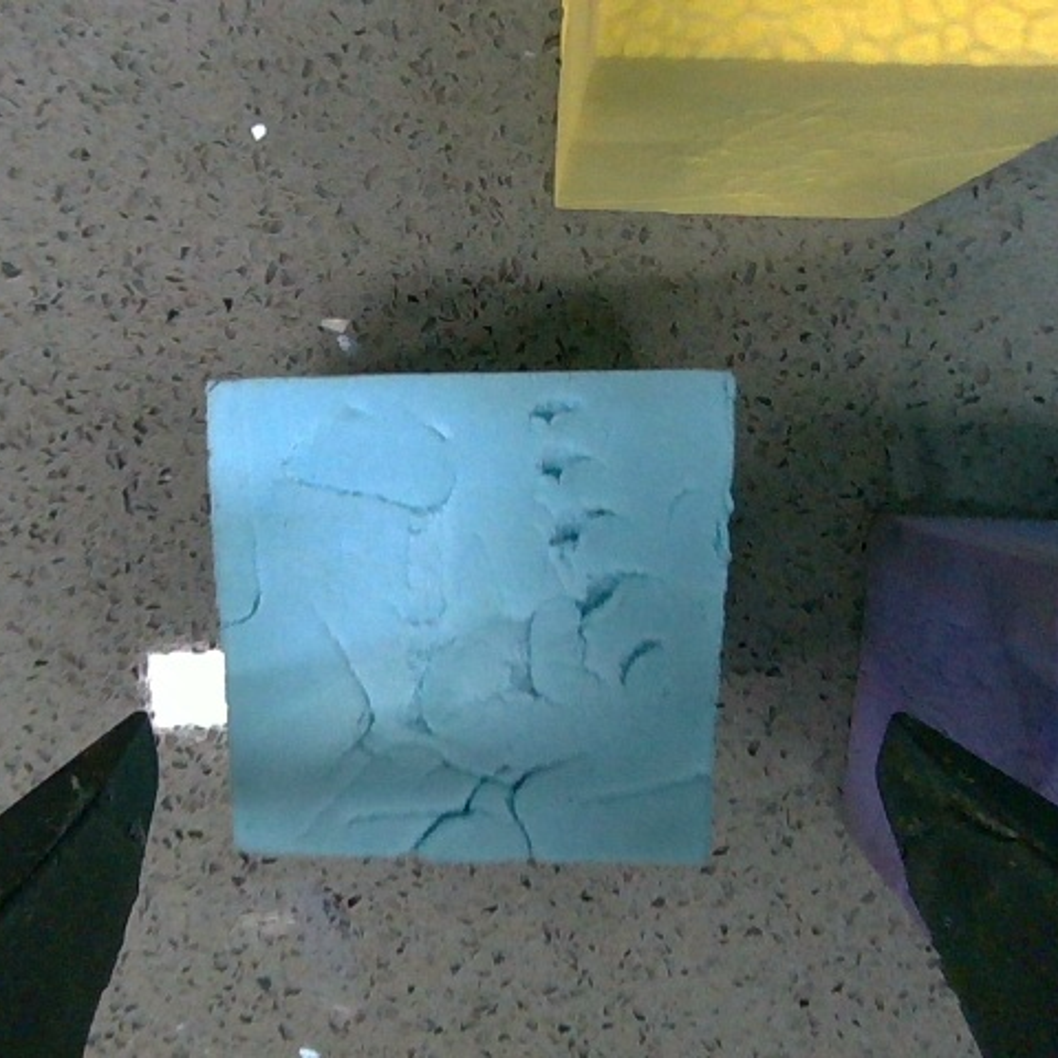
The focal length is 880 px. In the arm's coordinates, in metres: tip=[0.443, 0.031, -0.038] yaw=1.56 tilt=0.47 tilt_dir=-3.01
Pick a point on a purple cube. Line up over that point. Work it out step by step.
Purple cube: at (997, 627)
Going straight down, the gripper lands at: (497, 736)
Gap right in the image: about 0.061 m
Gap up in the image: about 0.012 m
Image right, in the arm's axes = (cos(yaw), sin(yaw)) = (cos(1.56), sin(1.56)) = (0.011, 1.000)
Image up, in the arm's axes = (-sin(yaw), cos(yaw)) = (-1.000, 0.011)
Move = gap right * image right + gap up * image up = 0.061 * (0.011, 1.000) + 0.012 * (-1.000, 0.011) = (-0.011, 0.061) m
Goal = tip + move = (0.443, 0.031) + (-0.011, 0.061) = (0.432, 0.092) m
Distance to move = sqrt((-0.011)^2 + 0.061^2) = 0.062 m
Lined up already (within 0.02 m)? 0.062 >= 0.02, so no
